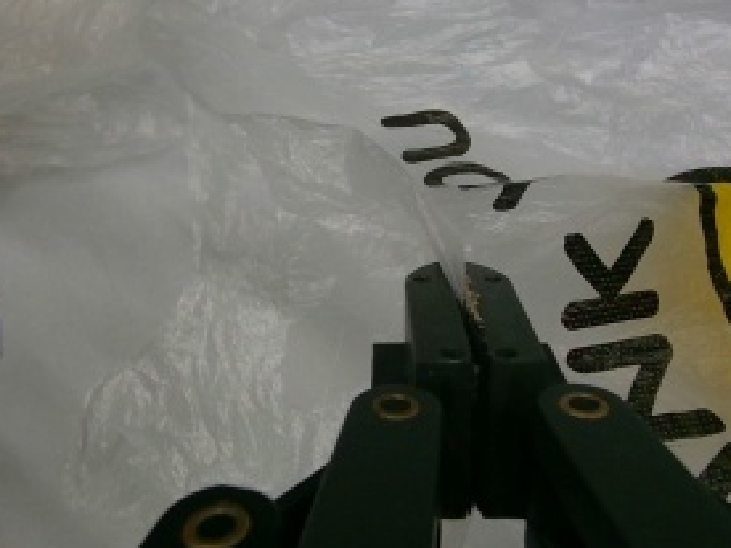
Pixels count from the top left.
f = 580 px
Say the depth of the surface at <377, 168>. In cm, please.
20.3 cm

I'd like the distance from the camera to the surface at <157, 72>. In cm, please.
24.7 cm

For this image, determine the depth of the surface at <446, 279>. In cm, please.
11.6 cm

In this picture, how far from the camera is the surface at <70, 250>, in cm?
21.4 cm

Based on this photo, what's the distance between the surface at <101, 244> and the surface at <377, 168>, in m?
0.104 m

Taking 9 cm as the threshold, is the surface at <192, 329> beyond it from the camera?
yes

